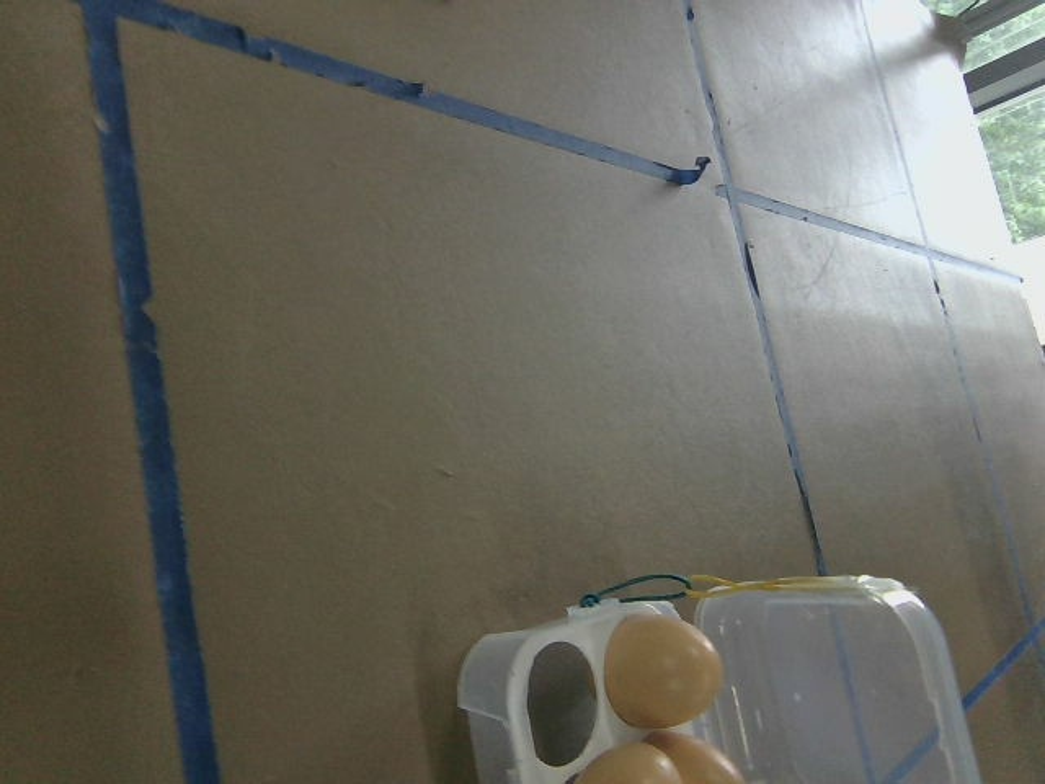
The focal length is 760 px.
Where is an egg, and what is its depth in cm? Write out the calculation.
Pixel: (662, 665)
Endpoints: (604, 671), (722, 671)
Size in pixels = 722 − 604 = 118 px
Actual size ≈ 4.5 cm
Distance = focal length × actual size / size in pixels = 760 × 4.5 / 118 = 29.0 cm
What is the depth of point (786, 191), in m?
0.593
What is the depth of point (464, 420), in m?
0.317
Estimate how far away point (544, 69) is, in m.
0.410
